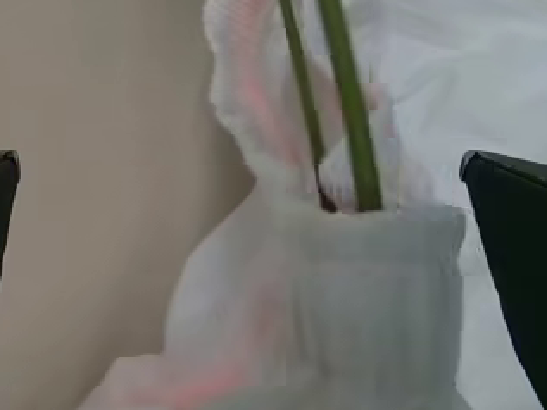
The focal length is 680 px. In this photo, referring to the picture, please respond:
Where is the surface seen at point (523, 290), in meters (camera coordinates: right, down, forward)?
(0.032, 0.011, 0.095)

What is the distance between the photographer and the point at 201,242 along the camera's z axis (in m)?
0.262

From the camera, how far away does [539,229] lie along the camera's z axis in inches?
3.55

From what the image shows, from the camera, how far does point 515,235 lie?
0.097 m

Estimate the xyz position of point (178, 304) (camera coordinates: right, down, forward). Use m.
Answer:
(-0.035, 0.036, 0.250)

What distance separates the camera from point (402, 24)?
0.914 ft

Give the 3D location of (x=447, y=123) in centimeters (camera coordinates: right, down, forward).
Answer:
(6.5, -3.2, 26.7)

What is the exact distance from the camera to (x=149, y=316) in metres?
0.256

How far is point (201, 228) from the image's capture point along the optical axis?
26.4 cm

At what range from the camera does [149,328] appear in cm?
25.5

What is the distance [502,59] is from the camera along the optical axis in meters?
0.271

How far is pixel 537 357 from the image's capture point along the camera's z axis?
0.302 feet
